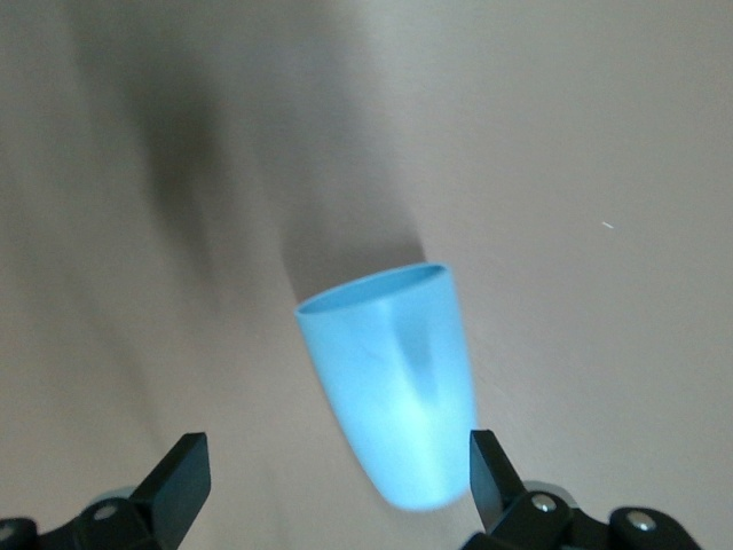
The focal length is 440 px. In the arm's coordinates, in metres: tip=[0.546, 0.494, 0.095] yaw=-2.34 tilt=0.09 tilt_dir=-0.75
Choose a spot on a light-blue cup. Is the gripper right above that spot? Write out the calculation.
Light-blue cup: at (383, 332)
Spot straight below the gripper: (346, 399)
Gap right in the image ≈ 0.018 m
Gap up in the image ≈ 0.034 m
Image right, in the arm's axes = (cos(yaw), sin(yaw)) = (cos(-2.34), sin(-2.34)) = (-0.696, -0.718)
Image up, in the arm's axes = (-sin(yaw), cos(yaw)) = (0.718, -0.696)
Move = gap right × image right + gap up × image up = 0.018 × (-0.696, -0.718) + 0.034 × (0.718, -0.696) = (0.012, -0.037) m
New position = tip + move = (0.546, 0.494) + (0.012, -0.037) = (0.558, 0.457) m
Length of the move = √(0.012² + (-0.037)²) = 0.039 m
Lined up (within 0.02 m)? 0.039 ≥ 0.02, so no
